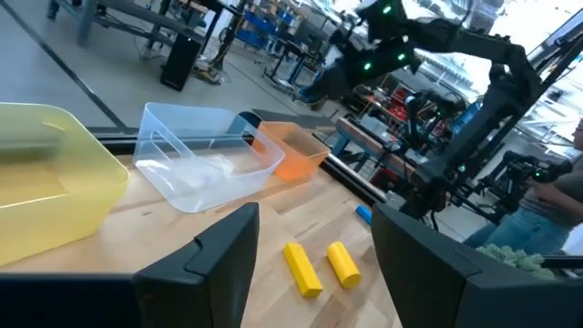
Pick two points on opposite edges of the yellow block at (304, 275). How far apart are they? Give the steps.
Real size ≈ 7.7 cm
Opposite edges: (289, 242), (314, 296)
Size in the image = sqrt((314 - 289)^2 + (296 - 242)^2) = 60 px
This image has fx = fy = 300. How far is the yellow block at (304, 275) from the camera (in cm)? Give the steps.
Distance = focal length * real size / size in the image = 300 * 7.7 / 60 = 38.5 cm
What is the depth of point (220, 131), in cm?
54.4
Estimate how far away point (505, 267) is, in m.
0.062
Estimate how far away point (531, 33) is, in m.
3.330
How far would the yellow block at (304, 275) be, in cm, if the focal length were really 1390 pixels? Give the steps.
Distance = focal length * real size / size in the image = 1390 * 7.7 / 60 = 178.4 cm
